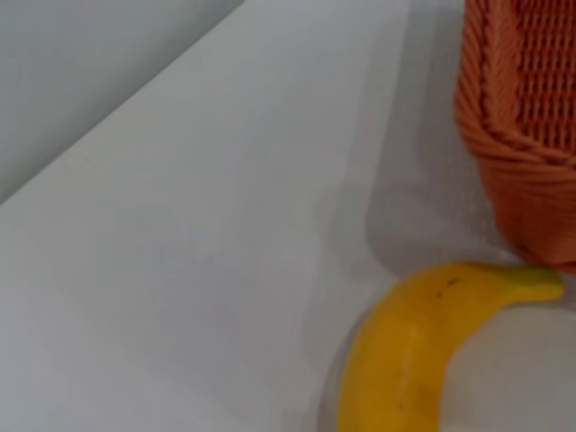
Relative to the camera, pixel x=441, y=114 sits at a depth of 339 millimetres.
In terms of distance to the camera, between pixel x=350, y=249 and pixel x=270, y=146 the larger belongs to pixel x=270, y=146.
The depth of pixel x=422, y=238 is 287 millimetres.
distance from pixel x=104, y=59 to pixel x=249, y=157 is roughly 127 millimetres
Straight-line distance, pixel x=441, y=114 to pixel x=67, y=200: 235 millimetres.
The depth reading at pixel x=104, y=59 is 374 millimetres.
